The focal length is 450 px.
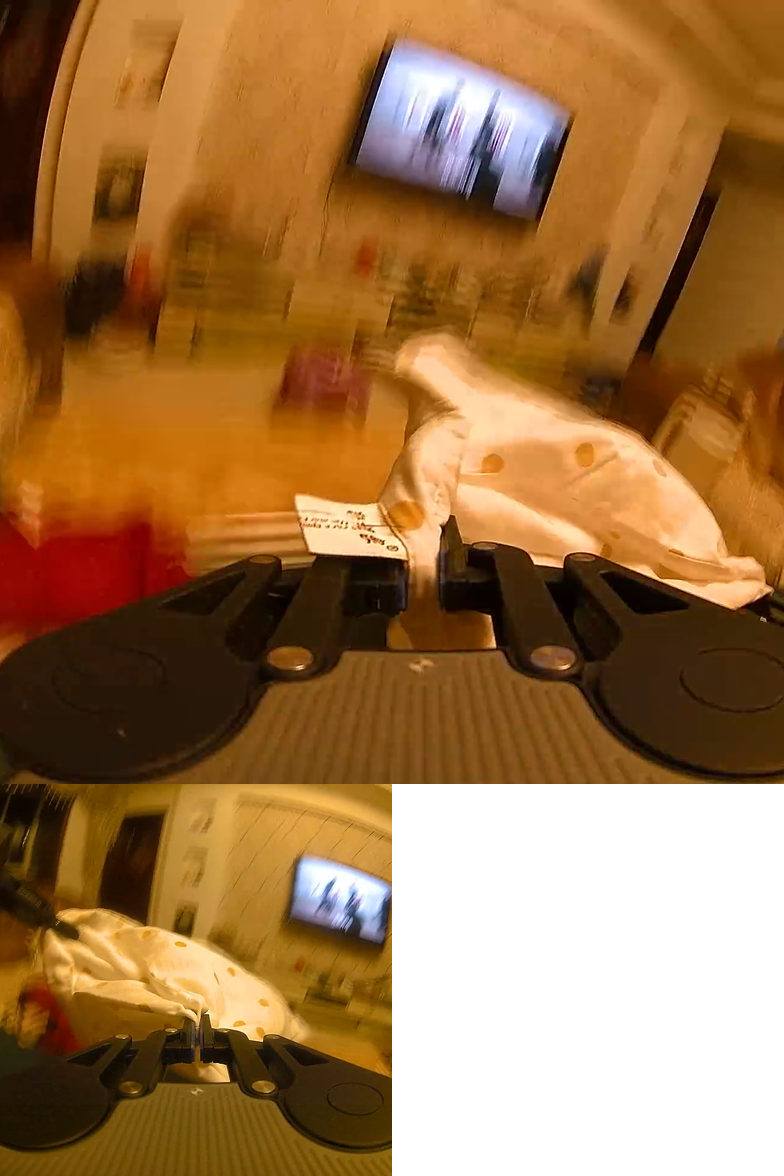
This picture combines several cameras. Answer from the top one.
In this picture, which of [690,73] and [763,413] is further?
[690,73]

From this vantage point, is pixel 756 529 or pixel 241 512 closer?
pixel 241 512

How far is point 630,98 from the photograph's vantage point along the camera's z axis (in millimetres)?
2167

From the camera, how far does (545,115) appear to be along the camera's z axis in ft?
6.848

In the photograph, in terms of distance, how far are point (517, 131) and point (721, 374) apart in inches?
66.31

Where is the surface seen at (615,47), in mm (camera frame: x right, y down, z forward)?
(1350, -2229, 1956)

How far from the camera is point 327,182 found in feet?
7.032

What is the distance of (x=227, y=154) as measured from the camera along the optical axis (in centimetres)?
193.3

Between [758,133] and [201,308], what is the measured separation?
13.868 ft

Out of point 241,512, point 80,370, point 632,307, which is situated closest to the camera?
point 241,512

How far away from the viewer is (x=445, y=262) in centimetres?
254.0

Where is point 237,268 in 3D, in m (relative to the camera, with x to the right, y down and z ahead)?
(-0.739, -0.589, 1.992)

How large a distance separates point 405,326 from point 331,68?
4.745ft

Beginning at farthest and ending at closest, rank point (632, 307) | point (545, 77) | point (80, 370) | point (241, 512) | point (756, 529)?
point (632, 307)
point (545, 77)
point (80, 370)
point (756, 529)
point (241, 512)

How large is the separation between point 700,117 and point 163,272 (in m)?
3.747

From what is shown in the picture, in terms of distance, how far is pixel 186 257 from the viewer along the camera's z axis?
6.338 feet

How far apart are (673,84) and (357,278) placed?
268.4 centimetres

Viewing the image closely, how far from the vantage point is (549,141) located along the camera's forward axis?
7.142ft

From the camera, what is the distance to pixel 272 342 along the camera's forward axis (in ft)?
6.817

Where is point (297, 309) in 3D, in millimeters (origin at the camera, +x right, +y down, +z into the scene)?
(-450, -387, 2075)

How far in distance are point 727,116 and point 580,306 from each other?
2.272m

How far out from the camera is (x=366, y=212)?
89.75 inches

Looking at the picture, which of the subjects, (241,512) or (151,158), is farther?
(151,158)
